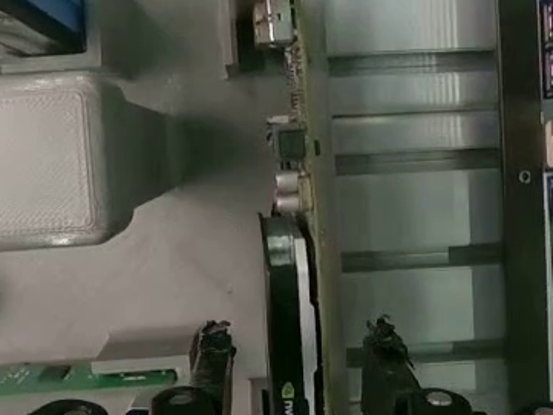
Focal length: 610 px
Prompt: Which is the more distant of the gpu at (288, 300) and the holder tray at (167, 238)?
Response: the holder tray

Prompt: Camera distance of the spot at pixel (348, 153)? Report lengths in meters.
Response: 0.243 m

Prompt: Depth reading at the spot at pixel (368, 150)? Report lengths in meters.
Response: 0.243 m

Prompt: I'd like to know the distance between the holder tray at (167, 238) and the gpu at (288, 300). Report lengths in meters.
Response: 0.088 m

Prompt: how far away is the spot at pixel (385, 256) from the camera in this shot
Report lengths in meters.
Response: 0.248 m

